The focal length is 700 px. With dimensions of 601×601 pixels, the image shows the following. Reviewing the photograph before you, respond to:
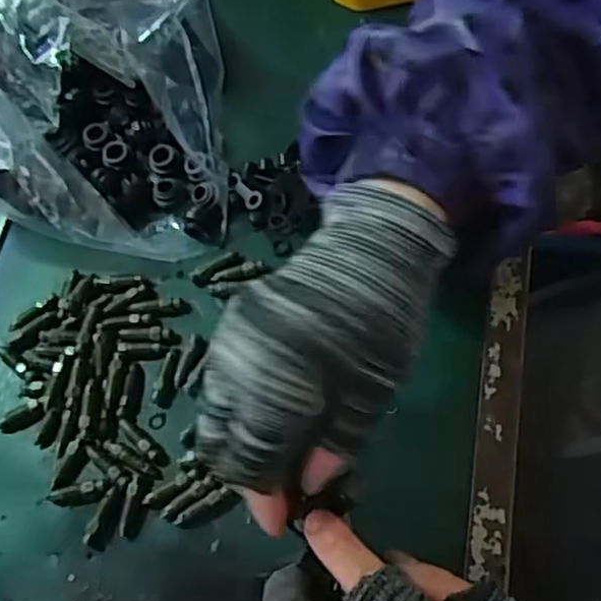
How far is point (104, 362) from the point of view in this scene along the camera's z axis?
1.181ft

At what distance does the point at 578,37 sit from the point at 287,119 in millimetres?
194

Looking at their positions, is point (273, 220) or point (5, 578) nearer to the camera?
point (5, 578)

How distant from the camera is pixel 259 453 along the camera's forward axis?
9.04 inches

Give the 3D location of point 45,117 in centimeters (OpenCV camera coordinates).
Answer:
(-13.3, -9.5, 39.2)

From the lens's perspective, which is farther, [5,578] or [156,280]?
[156,280]

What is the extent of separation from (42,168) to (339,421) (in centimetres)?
21.1

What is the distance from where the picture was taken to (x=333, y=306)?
0.230m

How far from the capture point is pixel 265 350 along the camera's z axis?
22.3 centimetres

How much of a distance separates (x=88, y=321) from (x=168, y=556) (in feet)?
0.414

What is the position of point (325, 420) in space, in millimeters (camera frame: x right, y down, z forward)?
(9, 42, 238)

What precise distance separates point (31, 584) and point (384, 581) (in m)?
0.181

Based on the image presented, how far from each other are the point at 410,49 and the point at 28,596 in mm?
284

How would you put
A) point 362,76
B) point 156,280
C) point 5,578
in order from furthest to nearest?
1. point 156,280
2. point 5,578
3. point 362,76

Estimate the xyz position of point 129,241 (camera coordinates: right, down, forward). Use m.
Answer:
(-0.087, -0.029, 0.377)

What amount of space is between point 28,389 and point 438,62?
251mm

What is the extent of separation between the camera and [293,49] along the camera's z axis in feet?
1.464

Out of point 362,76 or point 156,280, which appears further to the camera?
point 156,280

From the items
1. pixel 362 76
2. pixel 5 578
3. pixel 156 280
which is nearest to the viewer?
pixel 362 76

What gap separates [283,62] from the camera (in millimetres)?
442

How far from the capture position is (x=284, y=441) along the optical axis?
0.752ft

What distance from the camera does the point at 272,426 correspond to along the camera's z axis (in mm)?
228

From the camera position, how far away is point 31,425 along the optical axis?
1.158ft
